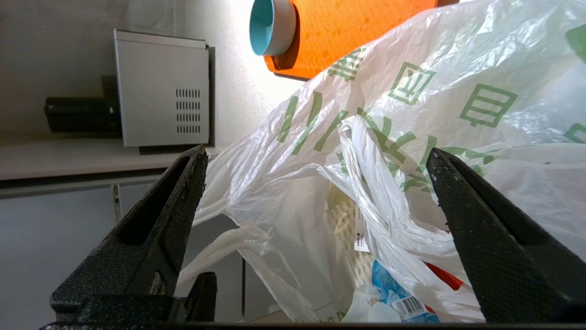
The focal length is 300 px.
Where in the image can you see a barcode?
(404, 300)

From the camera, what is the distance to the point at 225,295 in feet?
3.58

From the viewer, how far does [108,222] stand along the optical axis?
2.681 ft

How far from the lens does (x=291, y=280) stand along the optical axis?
322 millimetres

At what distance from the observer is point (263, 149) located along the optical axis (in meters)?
0.26
